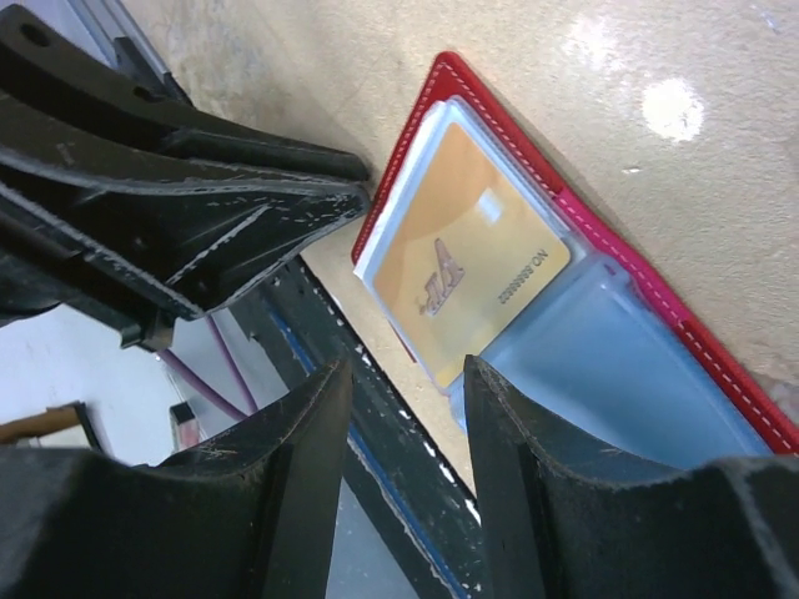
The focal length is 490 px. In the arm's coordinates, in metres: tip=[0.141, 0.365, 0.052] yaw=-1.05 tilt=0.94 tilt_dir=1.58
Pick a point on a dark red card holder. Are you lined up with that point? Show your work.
Dark red card holder: pixel (451, 77)
Going straight down, the gripper lands at: (472, 334)
Error right in the image ≈ -0.017 m
Error up in the image ≈ 0.079 m
Image right, in the arm's axes = (cos(yaw), sin(yaw)) = (cos(-1.05), sin(-1.05)) = (0.498, -0.867)
Image up, in the arm's axes = (-sin(yaw), cos(yaw)) = (0.867, 0.498)
Move = error right · image right + error up · image up = -0.017 · (0.498, -0.867) + 0.079 · (0.867, 0.498) = (0.060, 0.054) m
New position = tip + move = (0.141, 0.365) + (0.060, 0.054) = (0.201, 0.419) m
Distance to move = √(0.060² + 0.054²) = 0.081 m
Lined up (within 0.02 m)? 0.081 ≥ 0.02, so no
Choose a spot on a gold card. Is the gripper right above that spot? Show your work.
Gold card: pixel (472, 252)
Going straight down, the gripper lands at: (472, 334)
Error right in the image ≈ -0.002 m
Error up in the image ≈ 0.029 m
Image right, in the arm's axes = (cos(yaw), sin(yaw)) = (cos(-1.05), sin(-1.05)) = (0.498, -0.867)
Image up, in the arm's axes = (-sin(yaw), cos(yaw)) = (0.867, 0.498)
Move = error right · image right + error up · image up = -0.002 · (0.498, -0.867) + 0.029 · (0.867, 0.498) = (0.024, 0.016) m
New position = tip + move = (0.141, 0.365) + (0.024, 0.016) = (0.165, 0.381) m
Distance to move = √(0.024² + 0.016²) = 0.029 m
Lined up (within 0.02 m)? 0.029 ≥ 0.02, so no
